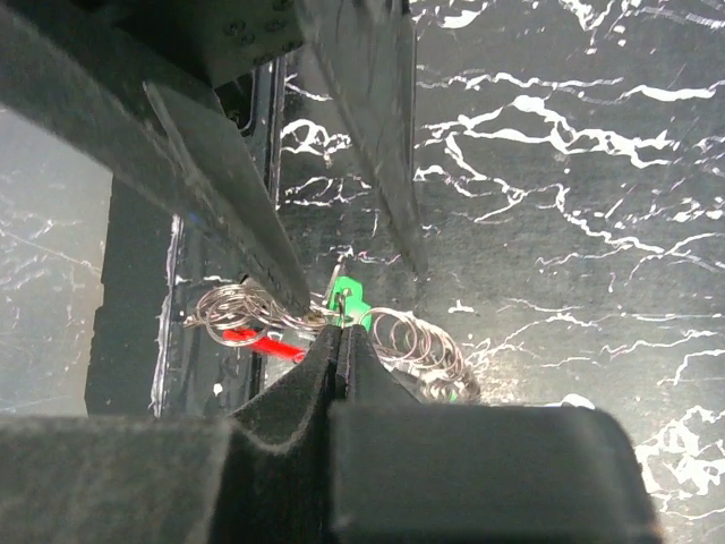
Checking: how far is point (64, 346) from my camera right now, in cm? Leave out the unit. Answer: 35.1
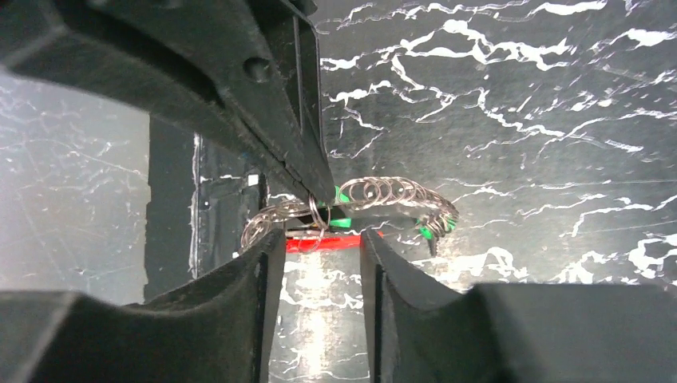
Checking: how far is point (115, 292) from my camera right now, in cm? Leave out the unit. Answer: 34.2
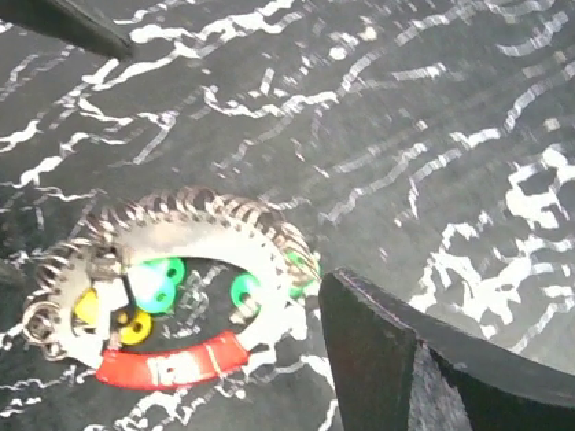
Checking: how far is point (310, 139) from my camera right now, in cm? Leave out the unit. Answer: 35.0
